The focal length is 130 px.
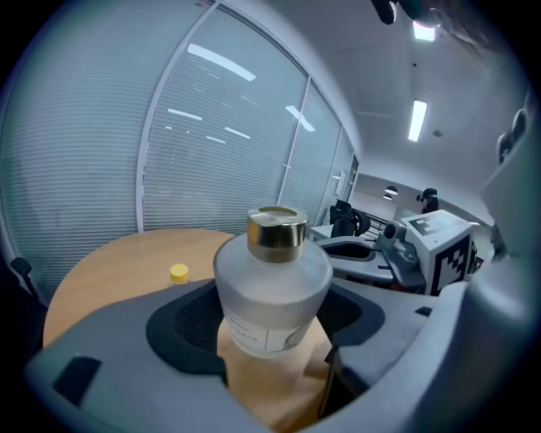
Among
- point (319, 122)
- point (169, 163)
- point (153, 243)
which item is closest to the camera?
point (153, 243)

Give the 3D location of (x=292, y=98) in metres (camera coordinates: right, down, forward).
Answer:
(0.201, -1.076, 0.904)

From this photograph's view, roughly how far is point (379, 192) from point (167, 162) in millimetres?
4734

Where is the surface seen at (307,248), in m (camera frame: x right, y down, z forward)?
(0.021, 0.017, 0.068)

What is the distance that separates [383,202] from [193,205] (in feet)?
15.498

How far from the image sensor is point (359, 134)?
2346 millimetres

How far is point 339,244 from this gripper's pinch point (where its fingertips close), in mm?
101

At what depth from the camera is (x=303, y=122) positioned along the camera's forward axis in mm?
1094

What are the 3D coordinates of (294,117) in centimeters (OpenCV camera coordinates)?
(23.1, -92.9, 101.0)

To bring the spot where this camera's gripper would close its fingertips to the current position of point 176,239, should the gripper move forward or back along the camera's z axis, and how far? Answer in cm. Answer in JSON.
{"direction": "forward", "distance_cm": 47.7}

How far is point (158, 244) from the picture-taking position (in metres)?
0.497

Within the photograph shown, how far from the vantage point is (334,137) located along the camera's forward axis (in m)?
1.630

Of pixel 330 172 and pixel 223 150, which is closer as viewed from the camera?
pixel 223 150

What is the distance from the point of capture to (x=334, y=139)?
5.379ft

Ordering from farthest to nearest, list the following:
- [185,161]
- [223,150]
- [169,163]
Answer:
[223,150] > [185,161] > [169,163]

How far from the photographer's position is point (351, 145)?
86.33 inches

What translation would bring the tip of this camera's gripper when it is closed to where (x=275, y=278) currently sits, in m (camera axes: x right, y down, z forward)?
(-0.006, -0.027, -0.058)

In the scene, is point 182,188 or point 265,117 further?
point 265,117

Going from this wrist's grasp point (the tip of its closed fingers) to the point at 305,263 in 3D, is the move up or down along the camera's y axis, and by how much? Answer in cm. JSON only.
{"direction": "up", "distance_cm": 3.1}

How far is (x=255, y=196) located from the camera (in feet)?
3.470

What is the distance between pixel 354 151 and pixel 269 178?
2.618 m

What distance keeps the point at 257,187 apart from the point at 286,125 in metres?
0.627

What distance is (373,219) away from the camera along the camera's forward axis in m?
3.078

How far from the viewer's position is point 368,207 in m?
3.454

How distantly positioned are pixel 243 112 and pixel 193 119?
341 millimetres

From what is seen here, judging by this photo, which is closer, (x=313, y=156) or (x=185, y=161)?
(x=185, y=161)

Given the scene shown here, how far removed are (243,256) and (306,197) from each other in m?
1.652
